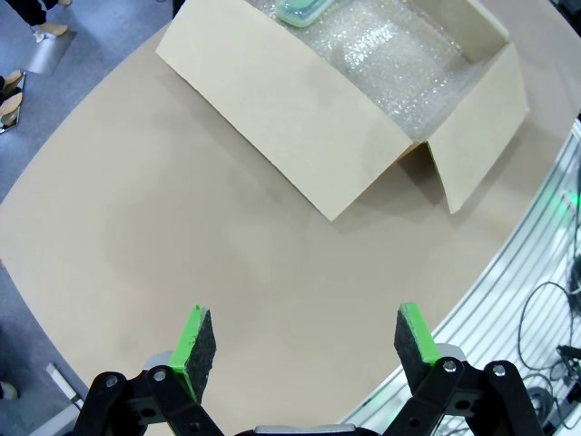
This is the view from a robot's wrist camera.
Question: Depth comparison between the point at x=232, y=403 and the point at x=487, y=304: which is farther?
Answer: The point at x=487, y=304.

Question: what is distance of the point at x=19, y=140 to the camera
Give it in centimetres.
Answer: 140.0cm.

Question: From where this photo was taken, how far away is the point at x=252, y=55 (centimetres)?
Answer: 34.7cm.

Question: What is the distance between the point at x=210, y=296 and the point at x=252, y=55, measured point to point (centimetres)?
Answer: 29.5cm.

Question: What distance is the point at x=371, y=392 from the camera at (centimetres)?
Answer: 39.2cm.

Question: distance from the point at x=487, y=304 to the point at x=370, y=269 (centimetres)?
Answer: 32.0cm.

